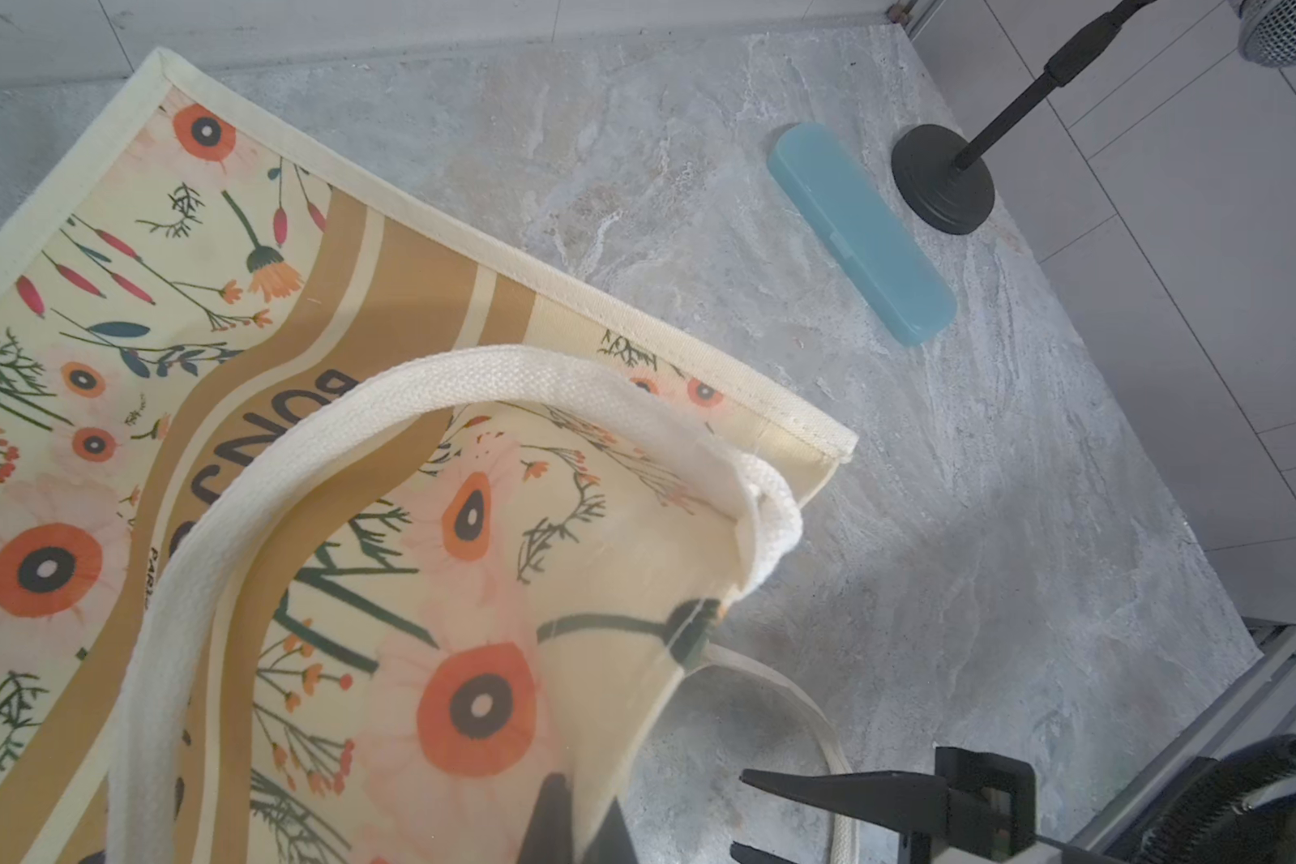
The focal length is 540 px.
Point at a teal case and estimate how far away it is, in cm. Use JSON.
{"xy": [839, 202], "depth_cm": 48.7}
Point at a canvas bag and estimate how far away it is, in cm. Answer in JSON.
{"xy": [93, 384], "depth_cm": 28.2}
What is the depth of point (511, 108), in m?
0.430
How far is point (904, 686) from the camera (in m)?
0.393
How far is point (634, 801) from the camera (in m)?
0.325
